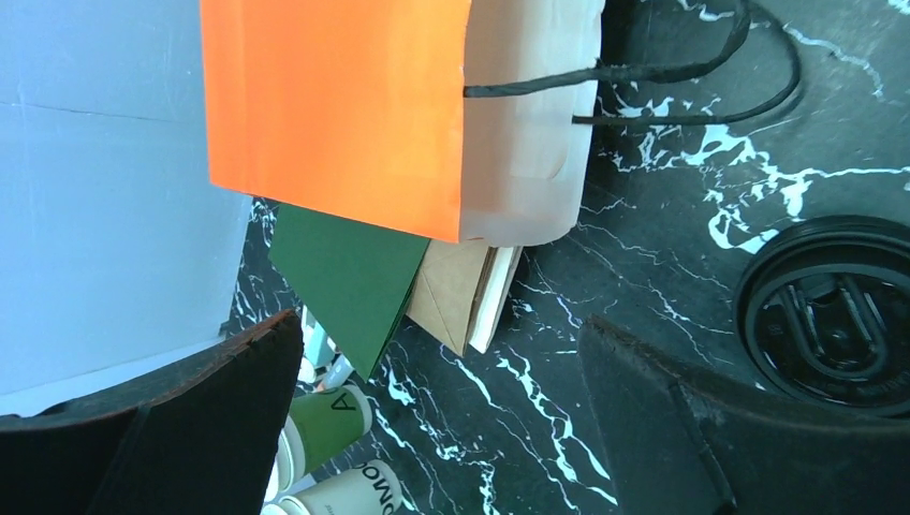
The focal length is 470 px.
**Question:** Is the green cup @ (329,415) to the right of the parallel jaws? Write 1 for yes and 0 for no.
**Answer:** 0

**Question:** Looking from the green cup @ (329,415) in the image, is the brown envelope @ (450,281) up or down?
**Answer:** Up.

